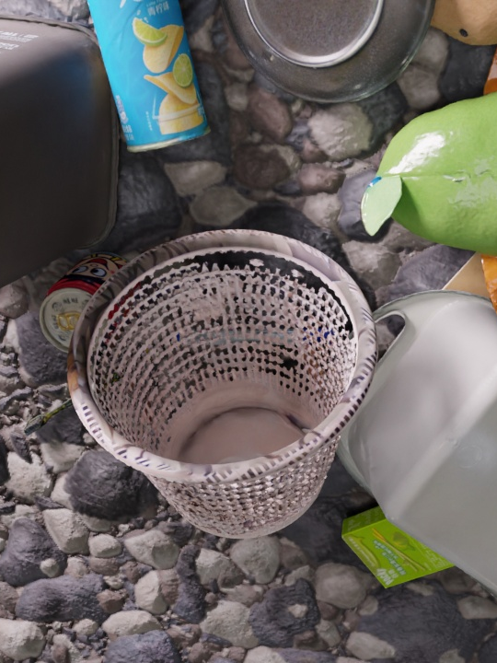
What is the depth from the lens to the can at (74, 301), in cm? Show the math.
Edges: (114, 254), (54, 346)
True size across the line of sight: about 9.6 cm
Size in pixels = sqrt((114 - 54)^2 + (346 - 254)^2) = 110 px
Focal length: about 840 px
Depth = focal length * true size / size in pixels = 840 * 9.6 / 110 = 73.3 cm
